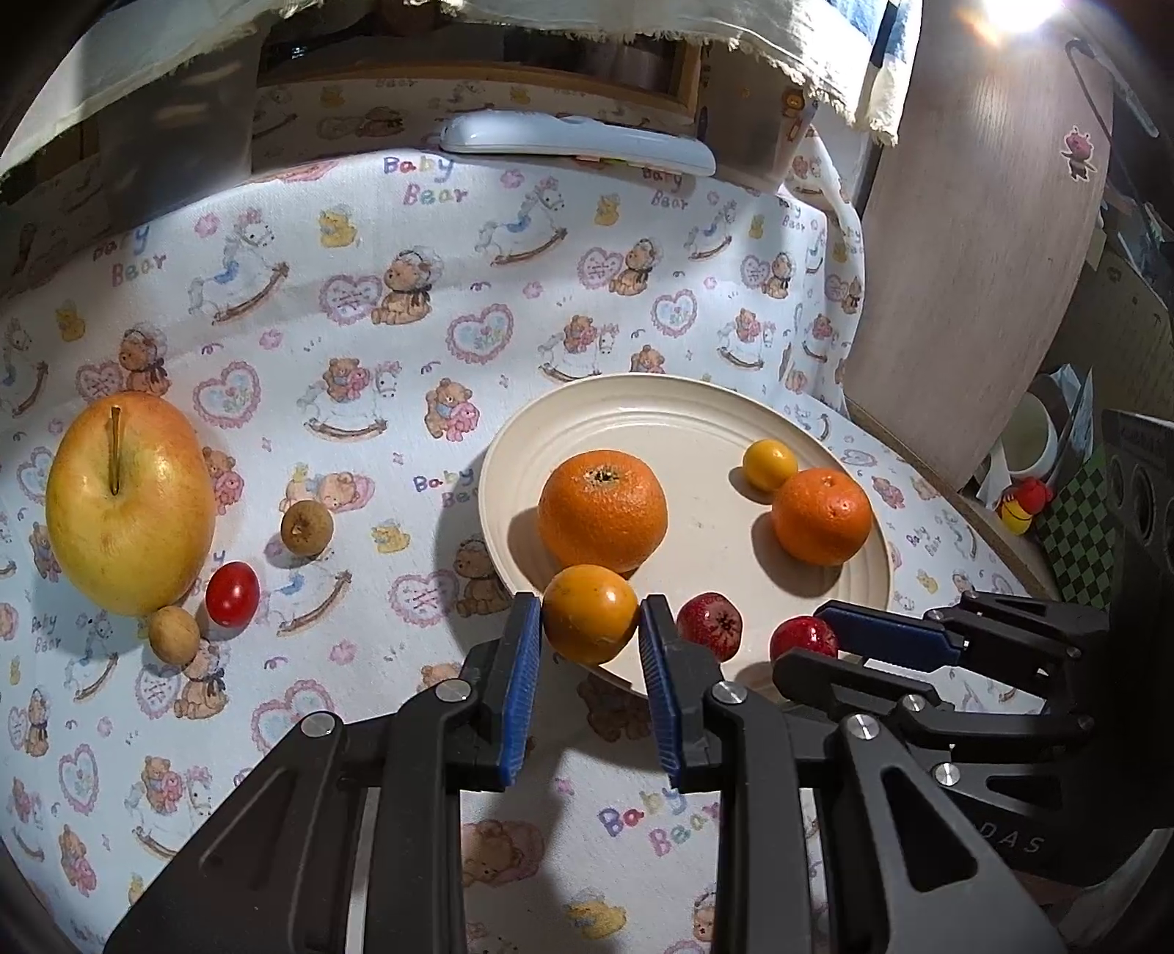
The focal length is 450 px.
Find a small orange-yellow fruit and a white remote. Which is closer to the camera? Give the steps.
Small orange-yellow fruit: pixel (589, 613), depth ≈ 11.4 cm
White remote: pixel (580, 139), depth ≈ 15.7 cm
Comparison: 11.4 < 15.7
Closer: small orange-yellow fruit
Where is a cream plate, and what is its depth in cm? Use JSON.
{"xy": [661, 400], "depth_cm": 25.5}
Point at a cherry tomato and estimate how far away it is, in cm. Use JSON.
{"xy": [232, 593], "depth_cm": 13.0}
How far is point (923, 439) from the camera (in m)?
0.314
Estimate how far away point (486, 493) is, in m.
0.174
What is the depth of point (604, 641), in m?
0.114
